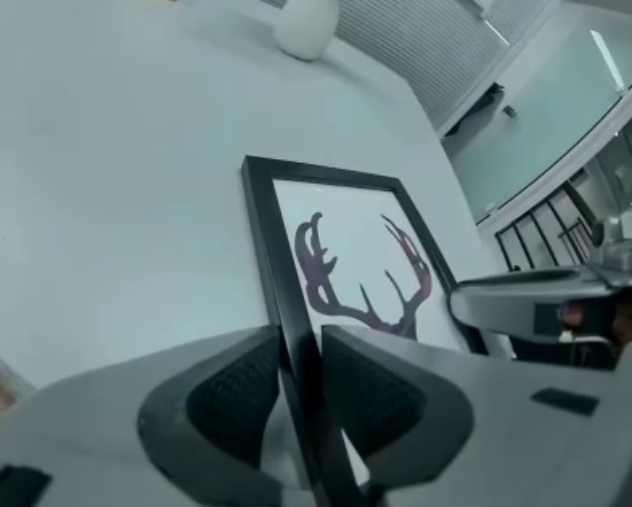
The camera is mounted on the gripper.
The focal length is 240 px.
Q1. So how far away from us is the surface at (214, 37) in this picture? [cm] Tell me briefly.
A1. About 24.3 centimeters.

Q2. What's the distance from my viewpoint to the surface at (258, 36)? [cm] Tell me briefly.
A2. I'd estimate 31.3 centimeters.

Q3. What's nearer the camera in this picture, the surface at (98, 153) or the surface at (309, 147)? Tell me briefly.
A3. Closer: the surface at (98, 153)

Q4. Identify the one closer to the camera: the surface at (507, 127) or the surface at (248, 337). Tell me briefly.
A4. The nearer one is the surface at (248, 337).

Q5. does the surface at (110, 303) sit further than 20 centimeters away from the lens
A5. No.

